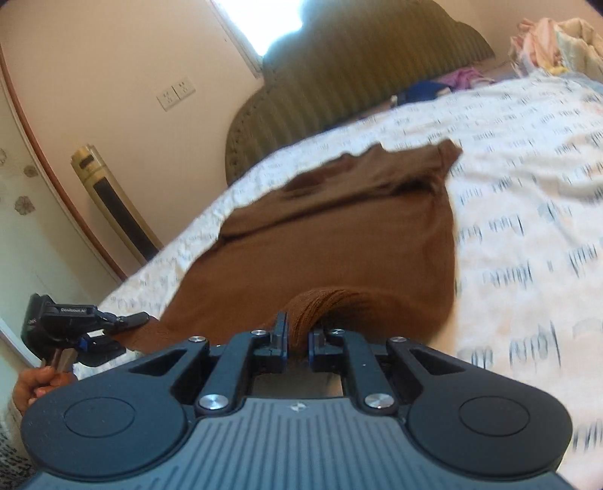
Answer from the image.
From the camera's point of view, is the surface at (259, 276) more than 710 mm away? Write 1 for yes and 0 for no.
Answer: 0
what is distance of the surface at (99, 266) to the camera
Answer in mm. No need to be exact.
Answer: about 1093 mm
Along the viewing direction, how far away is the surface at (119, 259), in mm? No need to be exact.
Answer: about 1182 mm
